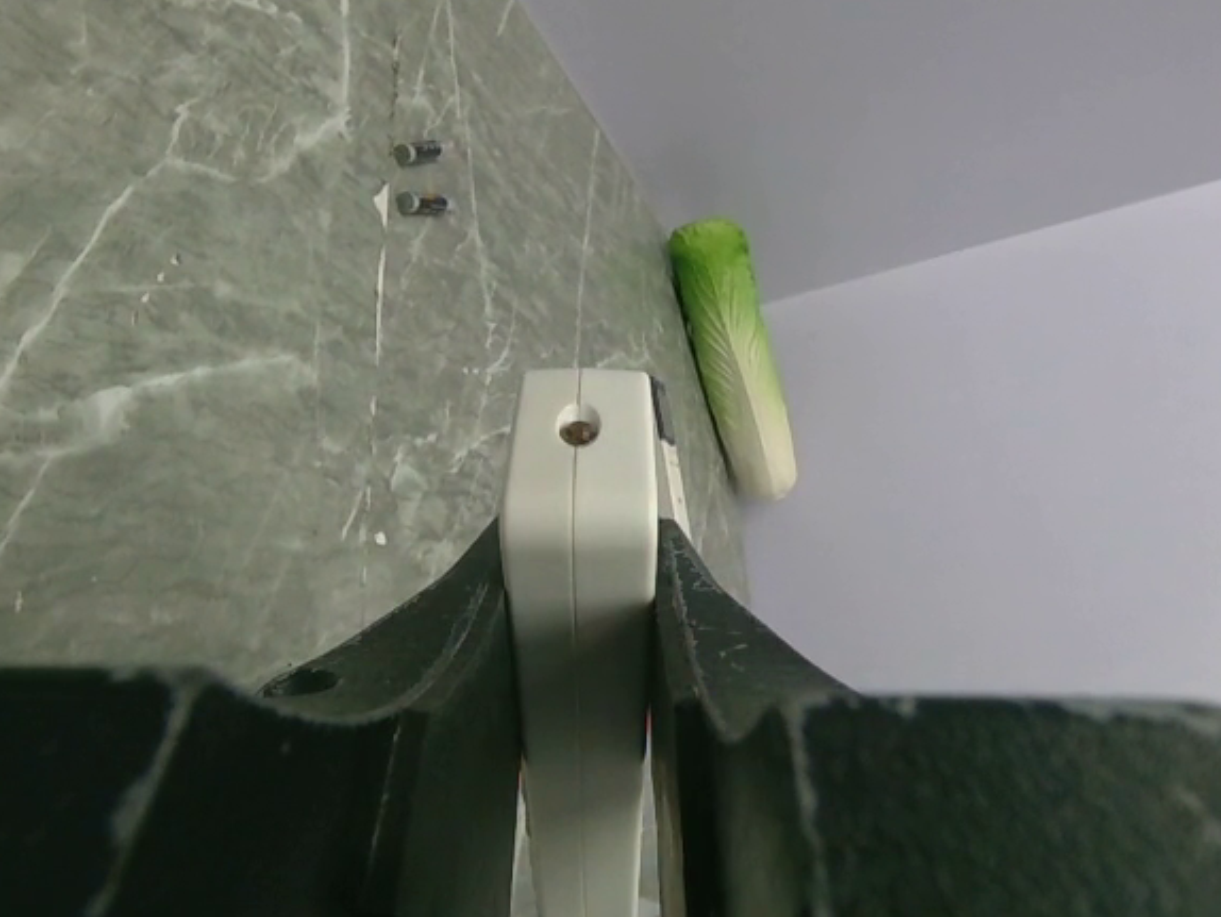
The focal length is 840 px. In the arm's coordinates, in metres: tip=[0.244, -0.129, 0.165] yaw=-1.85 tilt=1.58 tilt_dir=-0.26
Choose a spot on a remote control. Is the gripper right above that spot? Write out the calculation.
Remote control: at (583, 622)
Spot straight below the gripper: (7, 666)
Error right in the picture ≈ -0.019 m (measured parallel to the ground, though from here the point appears right of the landing spot)
Error up in the picture ≈ -0.028 m (measured parallel to the ground, though from here the point appears above the landing spot)
Picture right, in the arm's axes = (cos(yaw), sin(yaw)) = (cos(-1.85), sin(-1.85)) = (-0.276, -0.961)
Picture up, in the arm's axes = (-sin(yaw), cos(yaw)) = (0.961, -0.276)
Move = error right × picture right + error up × picture up = -0.019 × (-0.276, -0.961) + (-0.028) × (0.961, -0.276) = (-0.022, 0.026) m
New position = tip + move = (0.244, -0.129) + (-0.022, 0.026) = (0.222, -0.103) m
Distance to move = √((-0.022)² + 0.026²) = 0.034 m
Lined up (within 0.02 m)? 0.034 ≥ 0.02, so no
